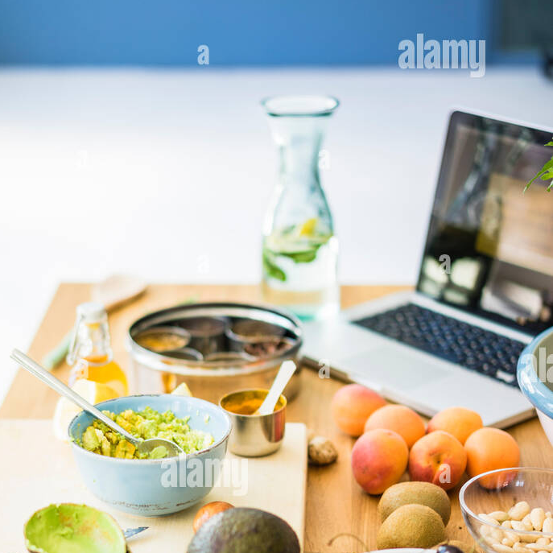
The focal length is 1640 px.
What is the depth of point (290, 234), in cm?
168.2
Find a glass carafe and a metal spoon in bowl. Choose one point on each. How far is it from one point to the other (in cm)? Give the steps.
Glass carafe: at (300, 212), depth ≈ 168.2 cm
Metal spoon in bowl: at (91, 409), depth ≈ 129.7 cm
Offset in the image plane ≈ 29.4 cm
Depth offset = 168.2 − 129.7 = 38.5 cm
Distance = √(offset in the image plane² + depth offset²) = √(29.4² + 38.5²) = 48.4 cm
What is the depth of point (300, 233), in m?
1.68
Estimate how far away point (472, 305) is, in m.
1.64
